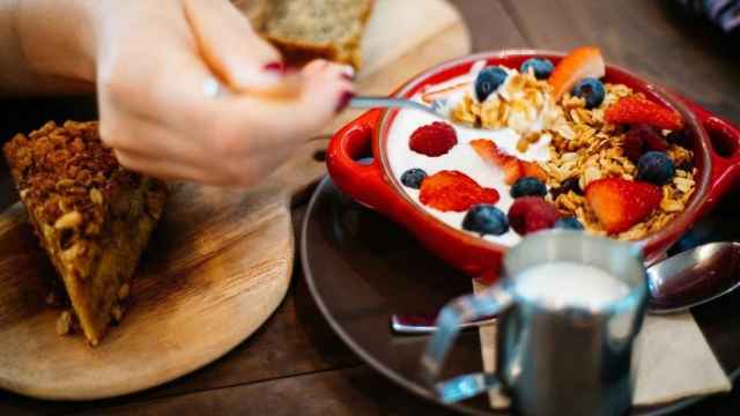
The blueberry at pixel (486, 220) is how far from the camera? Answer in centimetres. ~57.1 centimetres
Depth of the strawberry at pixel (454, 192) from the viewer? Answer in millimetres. ~589 millimetres
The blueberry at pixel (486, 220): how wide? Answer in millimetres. ~19 millimetres
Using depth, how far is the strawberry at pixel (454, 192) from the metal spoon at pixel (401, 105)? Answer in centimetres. ~4.5 centimetres
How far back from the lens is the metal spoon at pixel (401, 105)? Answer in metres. ~0.583 metres
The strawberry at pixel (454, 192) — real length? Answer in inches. ~1.4 inches
